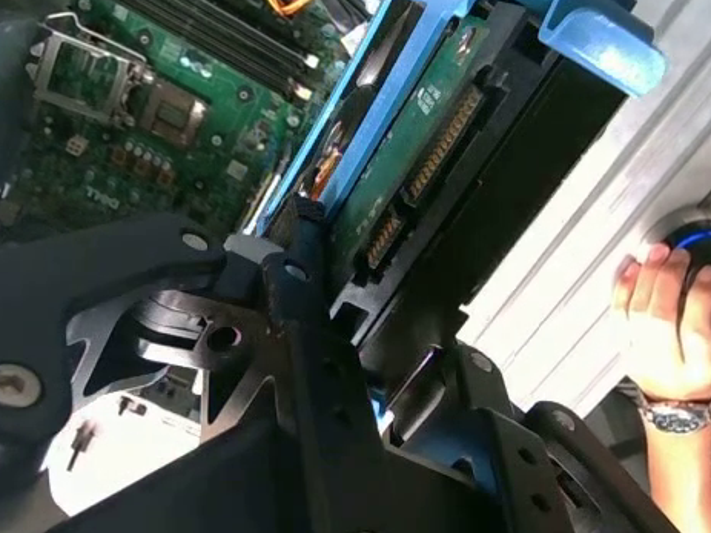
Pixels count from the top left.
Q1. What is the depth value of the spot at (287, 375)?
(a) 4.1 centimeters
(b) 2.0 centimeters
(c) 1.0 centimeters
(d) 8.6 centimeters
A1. d

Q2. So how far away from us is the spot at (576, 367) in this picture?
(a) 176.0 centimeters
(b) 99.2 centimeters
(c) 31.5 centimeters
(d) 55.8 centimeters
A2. d

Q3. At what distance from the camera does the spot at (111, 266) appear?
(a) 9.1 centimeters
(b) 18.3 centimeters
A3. a

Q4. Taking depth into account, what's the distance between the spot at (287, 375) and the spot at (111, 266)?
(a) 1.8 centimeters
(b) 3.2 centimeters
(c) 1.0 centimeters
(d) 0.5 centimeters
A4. b

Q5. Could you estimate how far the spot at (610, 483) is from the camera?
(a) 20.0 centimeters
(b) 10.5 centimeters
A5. b

